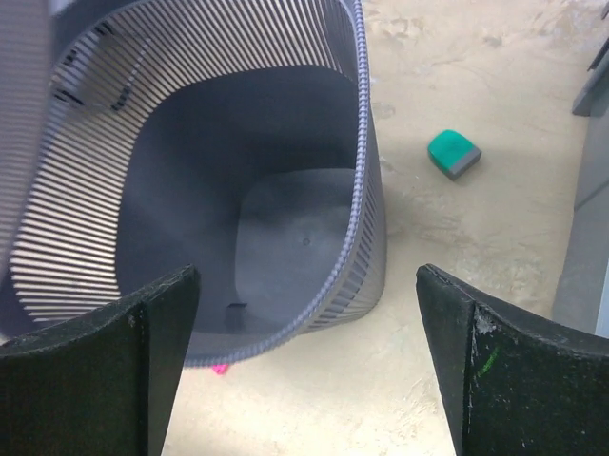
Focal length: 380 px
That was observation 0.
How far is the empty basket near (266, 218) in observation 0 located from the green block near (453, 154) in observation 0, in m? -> ~0.238 meters.
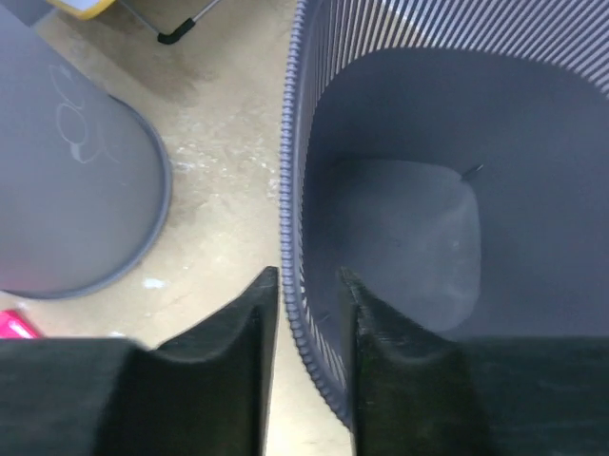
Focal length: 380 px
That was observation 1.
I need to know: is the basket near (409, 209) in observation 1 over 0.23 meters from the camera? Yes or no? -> Yes.
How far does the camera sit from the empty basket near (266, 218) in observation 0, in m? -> ~0.476 meters.
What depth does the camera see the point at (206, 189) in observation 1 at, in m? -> ~0.434 meters.
